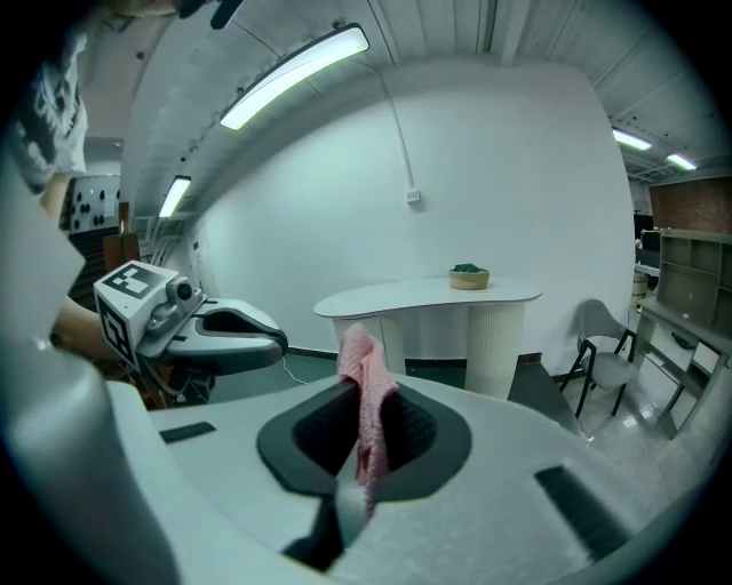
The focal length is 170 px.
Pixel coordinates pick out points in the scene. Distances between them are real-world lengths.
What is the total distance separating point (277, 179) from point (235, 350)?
6.186 ft

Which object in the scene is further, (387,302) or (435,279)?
(435,279)

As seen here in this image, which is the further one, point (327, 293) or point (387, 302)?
point (327, 293)

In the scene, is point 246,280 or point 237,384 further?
point 246,280

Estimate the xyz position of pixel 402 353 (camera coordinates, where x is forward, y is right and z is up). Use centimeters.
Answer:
(101.7, 21.4, -40.9)

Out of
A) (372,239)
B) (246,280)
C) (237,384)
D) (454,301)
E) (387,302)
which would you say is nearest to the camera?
(454,301)

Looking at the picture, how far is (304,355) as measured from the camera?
5.990ft

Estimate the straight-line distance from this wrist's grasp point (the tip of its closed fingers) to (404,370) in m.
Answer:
1.10

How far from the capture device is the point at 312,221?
138.3cm

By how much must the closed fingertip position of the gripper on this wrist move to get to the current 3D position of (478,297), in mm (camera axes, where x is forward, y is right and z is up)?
(555, 482, 11)

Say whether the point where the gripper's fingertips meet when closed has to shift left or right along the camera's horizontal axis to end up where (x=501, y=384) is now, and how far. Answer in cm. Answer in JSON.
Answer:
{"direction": "right", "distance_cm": 73.3}

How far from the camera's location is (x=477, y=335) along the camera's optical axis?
762 millimetres

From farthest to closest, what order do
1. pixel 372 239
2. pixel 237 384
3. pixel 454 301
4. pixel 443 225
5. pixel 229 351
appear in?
pixel 237 384 → pixel 372 239 → pixel 443 225 → pixel 454 301 → pixel 229 351

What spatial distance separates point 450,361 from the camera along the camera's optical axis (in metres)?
1.28

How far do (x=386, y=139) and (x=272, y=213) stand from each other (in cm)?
123.5

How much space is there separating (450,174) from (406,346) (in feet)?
4.39

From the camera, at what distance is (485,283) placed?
0.74 metres

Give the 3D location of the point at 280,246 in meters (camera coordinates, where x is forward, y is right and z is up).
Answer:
(1.572, -0.857, 0.413)

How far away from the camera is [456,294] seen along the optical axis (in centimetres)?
75.4

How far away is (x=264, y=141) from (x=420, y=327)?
2473 millimetres

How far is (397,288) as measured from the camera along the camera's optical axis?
1.07 meters

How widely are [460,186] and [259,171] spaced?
6.423 ft

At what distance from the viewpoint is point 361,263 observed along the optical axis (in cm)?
132.3

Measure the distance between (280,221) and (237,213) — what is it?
829mm

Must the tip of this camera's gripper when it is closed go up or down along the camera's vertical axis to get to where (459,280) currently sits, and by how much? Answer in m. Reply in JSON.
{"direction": "up", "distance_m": 0.090}

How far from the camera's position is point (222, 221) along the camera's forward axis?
1865mm

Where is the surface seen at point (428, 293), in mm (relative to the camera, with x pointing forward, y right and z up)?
(857, 313, -27)
